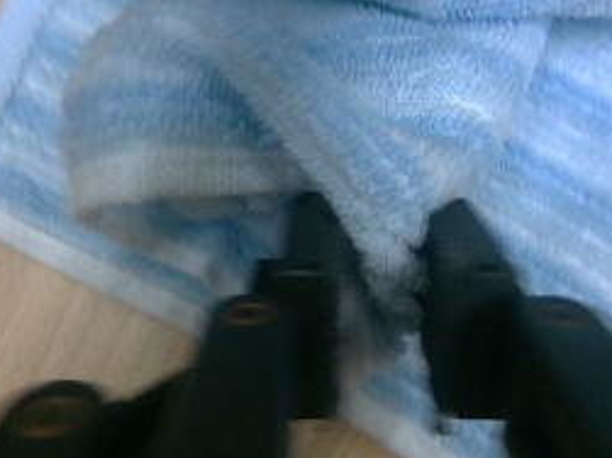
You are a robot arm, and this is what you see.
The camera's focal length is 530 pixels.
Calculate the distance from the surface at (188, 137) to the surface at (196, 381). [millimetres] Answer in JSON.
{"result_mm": 46}
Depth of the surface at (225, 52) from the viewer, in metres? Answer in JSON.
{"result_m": 0.089}
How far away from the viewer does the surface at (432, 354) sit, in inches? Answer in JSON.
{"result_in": 3.4}
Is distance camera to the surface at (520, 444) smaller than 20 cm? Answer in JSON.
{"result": true}
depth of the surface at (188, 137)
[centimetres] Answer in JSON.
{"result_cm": 9.3}
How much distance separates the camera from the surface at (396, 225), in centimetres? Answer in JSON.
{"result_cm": 9.0}
